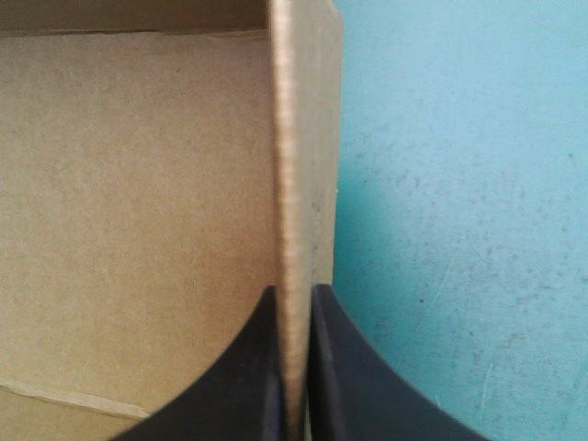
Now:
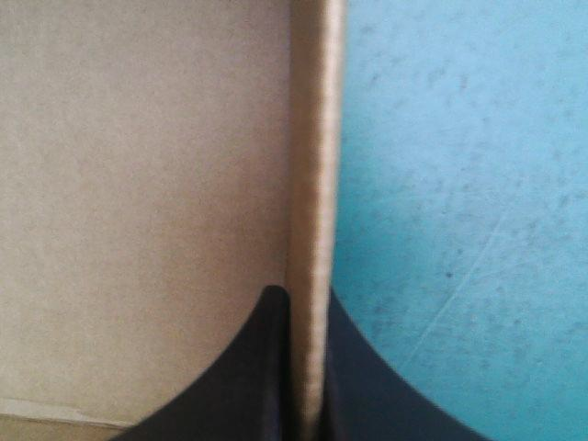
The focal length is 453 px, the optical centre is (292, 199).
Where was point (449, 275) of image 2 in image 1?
[421, 301]
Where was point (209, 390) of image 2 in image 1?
on the gripper
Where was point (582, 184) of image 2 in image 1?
[500, 239]
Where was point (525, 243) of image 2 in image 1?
[469, 278]
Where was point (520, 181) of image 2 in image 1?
[459, 238]
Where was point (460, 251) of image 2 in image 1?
[427, 284]
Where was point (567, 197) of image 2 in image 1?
[491, 247]
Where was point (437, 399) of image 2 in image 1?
[422, 391]
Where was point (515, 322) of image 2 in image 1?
[470, 333]
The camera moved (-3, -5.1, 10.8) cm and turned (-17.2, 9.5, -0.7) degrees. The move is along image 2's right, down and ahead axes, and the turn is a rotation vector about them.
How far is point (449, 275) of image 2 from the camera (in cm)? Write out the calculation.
In image 1: (421, 301)
Lens distortion: small
With the camera's turn undone = (421, 301) rotated by (17.2, -9.5, 0.7) degrees = (340, 163)
Shift in y = 163 − 275 = -112 px
Pixels from centre = 163 − 199 = -36 px
Depth = (focal length × move down − pixels from centre × move ahead) / shift = (453 × (-5.1) − (-36) × 10.8) / (-112) = (-2310.3 − (-388.8)) / (-112) = -1921.5 / (-112) = 17.2 cm
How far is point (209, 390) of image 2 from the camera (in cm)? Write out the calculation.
In image 1: it moves with the camera, so can't triangulate
Depth by eye ≈ 7.2 cm
